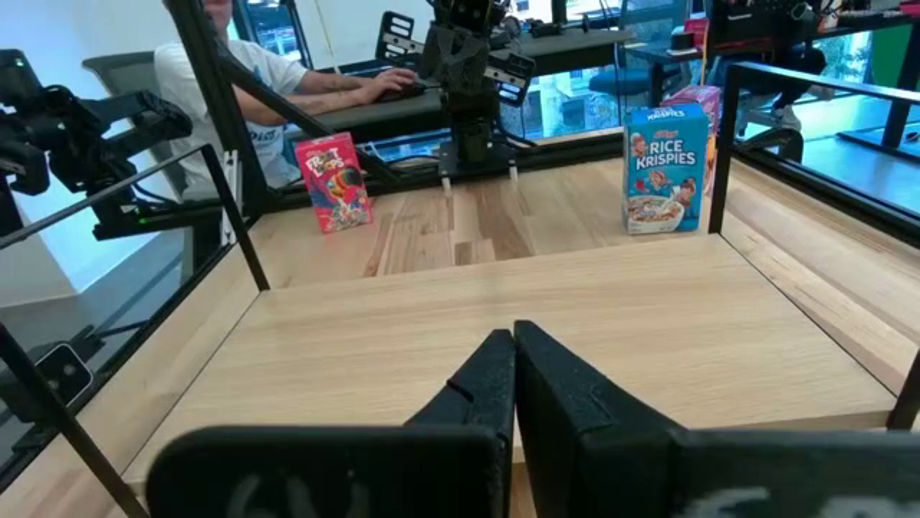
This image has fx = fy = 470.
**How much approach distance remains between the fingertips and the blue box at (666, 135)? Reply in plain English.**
It's 371 millimetres.

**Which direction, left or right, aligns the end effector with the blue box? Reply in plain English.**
Looks like right.

